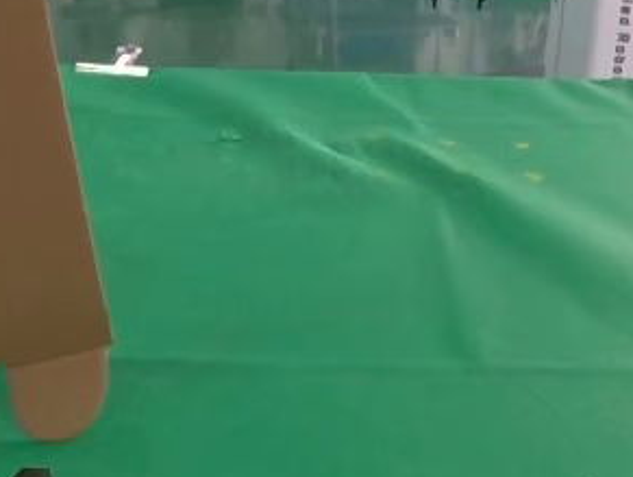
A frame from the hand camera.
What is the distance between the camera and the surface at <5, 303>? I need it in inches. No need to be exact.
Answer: Estimated at 14 in.
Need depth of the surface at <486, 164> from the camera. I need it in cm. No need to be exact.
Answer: Depth: 57 cm.
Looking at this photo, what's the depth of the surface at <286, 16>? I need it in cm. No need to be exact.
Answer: It's 247 cm away.
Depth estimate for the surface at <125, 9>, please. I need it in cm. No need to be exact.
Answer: 248 cm from the camera.
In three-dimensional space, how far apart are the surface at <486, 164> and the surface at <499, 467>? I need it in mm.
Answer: Approximately 262 mm.
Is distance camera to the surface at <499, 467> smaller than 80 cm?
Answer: yes
